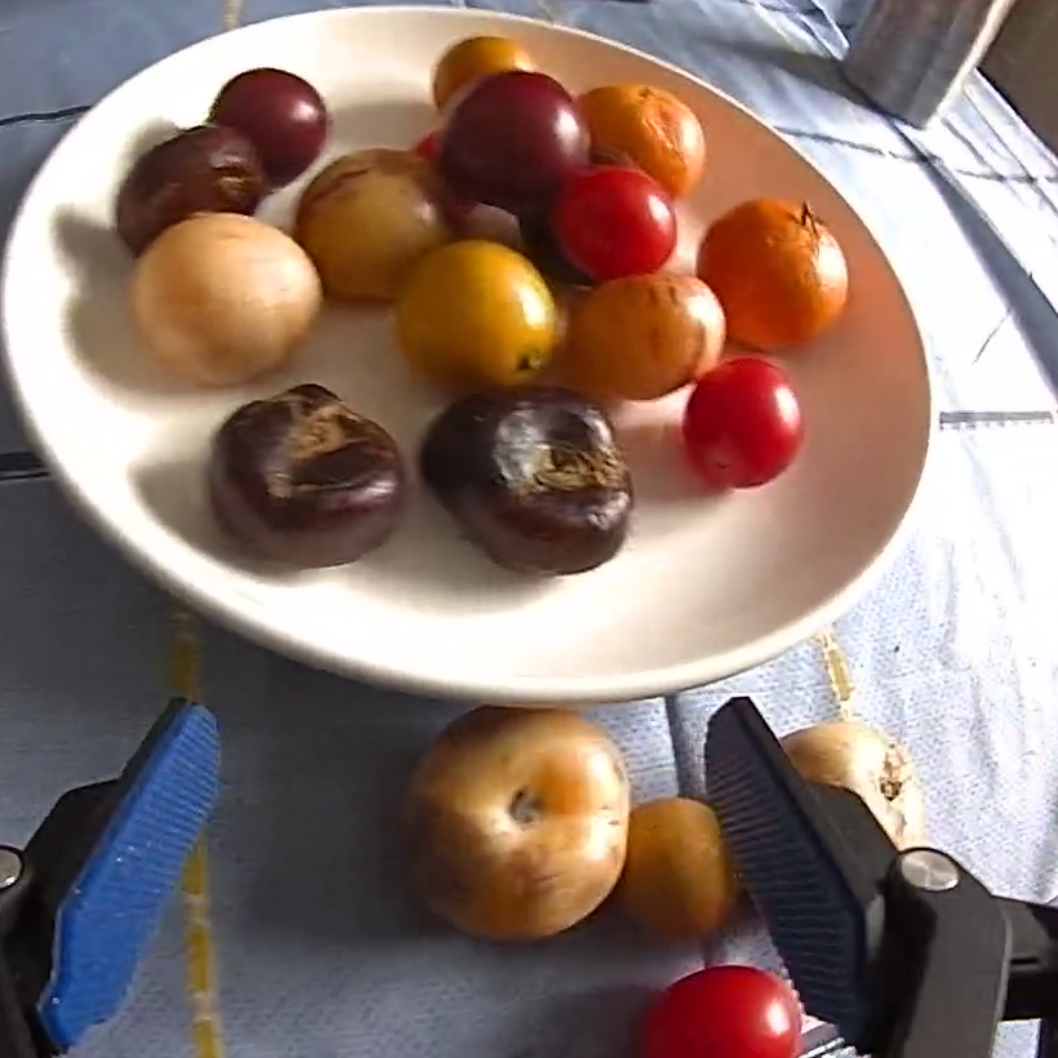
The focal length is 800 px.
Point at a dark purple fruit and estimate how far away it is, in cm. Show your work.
Pixel: (524, 465)
Edge pixels: (433, 488), (628, 473)
Span in pixels = sqrt((628 - 433)^2 + (488 - 473)^2) = 196 px
True span ≈ 4.3 cm
Distance = focal length * true span / span in pixels = 800 * 4.3 / 196 = 17.6 cm
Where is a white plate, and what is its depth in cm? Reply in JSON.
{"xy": [711, 586], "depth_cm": 17.4}
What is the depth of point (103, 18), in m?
0.30
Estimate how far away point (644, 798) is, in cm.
16.3
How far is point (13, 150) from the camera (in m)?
0.24
